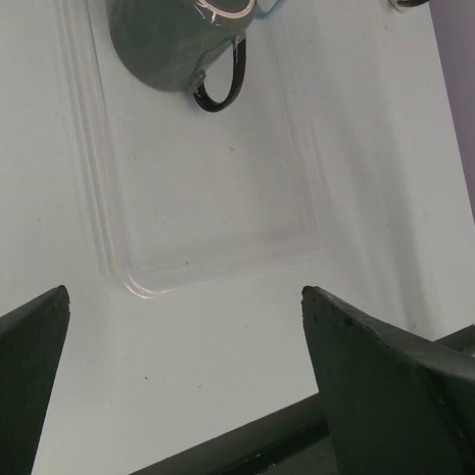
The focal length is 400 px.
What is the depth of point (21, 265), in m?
0.26
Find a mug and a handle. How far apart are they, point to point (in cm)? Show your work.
Mug: at (168, 41), depth ~ 29.0 cm
Handle: at (201, 97), depth ~ 34.5 cm
Difference across the image ~ 3.4 cm
Depth difference = 34.5 - 29.0 = 5.5 cm
Straight-line distance = sqrt(difference across the image**2 + depth difference**2) = sqrt(3.4**2 + 5.5**2) = 6.5 cm
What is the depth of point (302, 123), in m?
0.44
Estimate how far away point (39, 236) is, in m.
0.27
